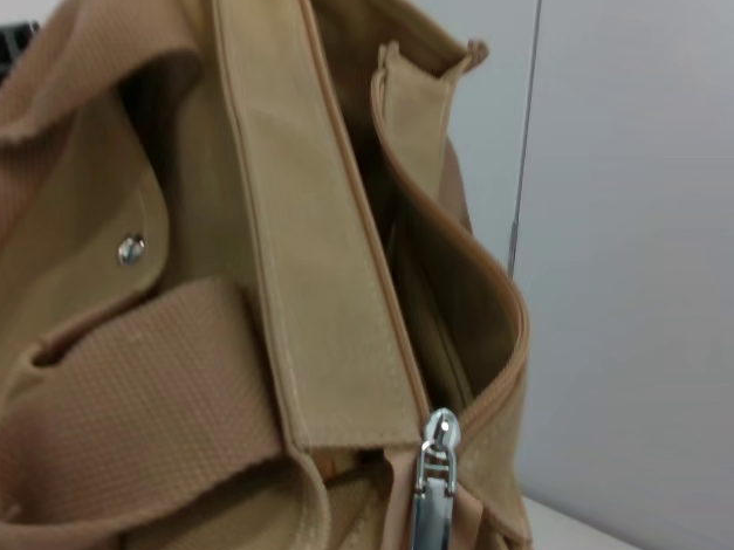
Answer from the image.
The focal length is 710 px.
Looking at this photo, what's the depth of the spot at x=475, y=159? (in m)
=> Roughly 0.562 m
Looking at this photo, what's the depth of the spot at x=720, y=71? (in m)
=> Roughly 0.428 m
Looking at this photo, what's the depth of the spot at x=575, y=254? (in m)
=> Roughly 0.493 m
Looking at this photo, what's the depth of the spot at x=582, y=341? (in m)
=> Roughly 0.487 m
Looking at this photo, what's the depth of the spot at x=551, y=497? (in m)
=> Roughly 0.504 m
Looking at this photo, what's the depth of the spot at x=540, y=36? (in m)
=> Roughly 0.523 m
